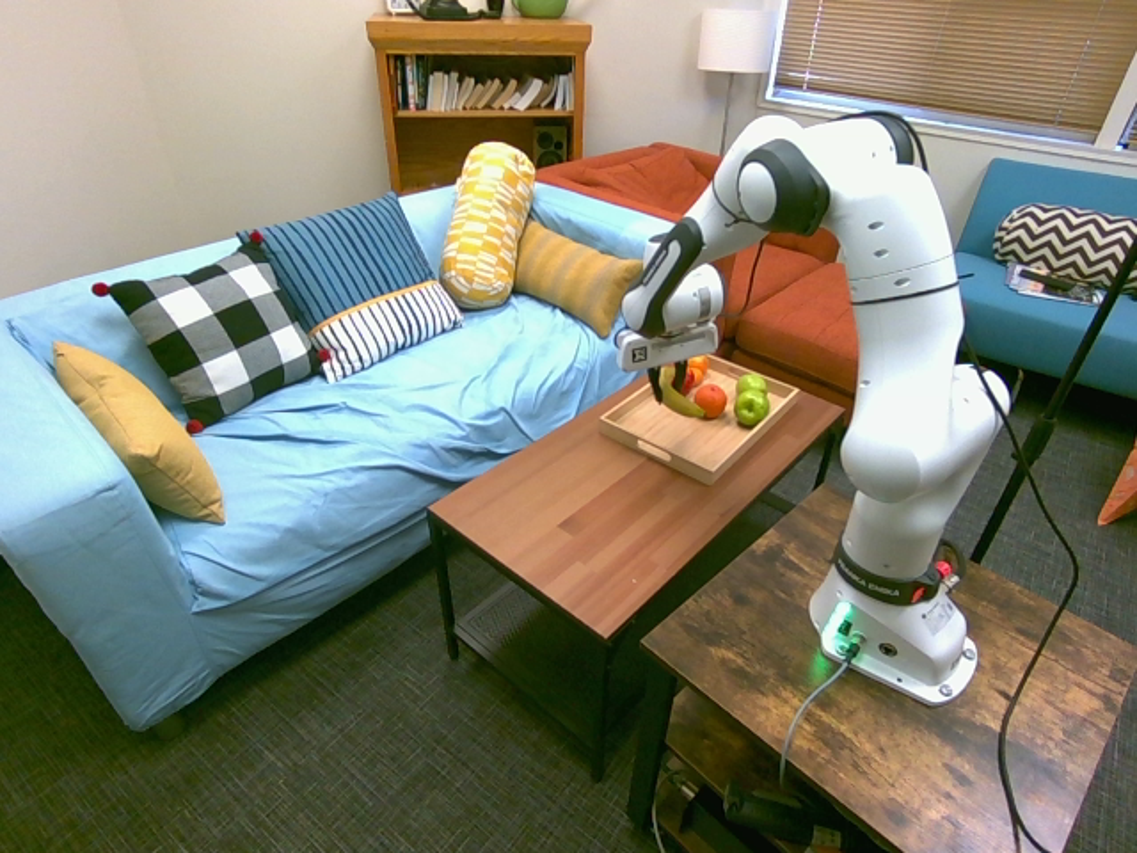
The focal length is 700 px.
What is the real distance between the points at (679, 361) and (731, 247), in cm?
39.0
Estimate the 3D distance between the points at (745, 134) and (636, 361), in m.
0.52
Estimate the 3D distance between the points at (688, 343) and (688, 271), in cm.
32.0
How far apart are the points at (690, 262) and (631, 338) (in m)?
0.30
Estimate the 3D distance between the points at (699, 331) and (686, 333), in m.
0.03
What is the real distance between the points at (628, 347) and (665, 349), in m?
0.08
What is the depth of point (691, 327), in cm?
131.7
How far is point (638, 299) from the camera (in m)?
1.14
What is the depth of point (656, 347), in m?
1.33
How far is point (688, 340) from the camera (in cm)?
134.4
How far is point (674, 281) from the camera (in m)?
1.06
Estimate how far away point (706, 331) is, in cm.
134.2
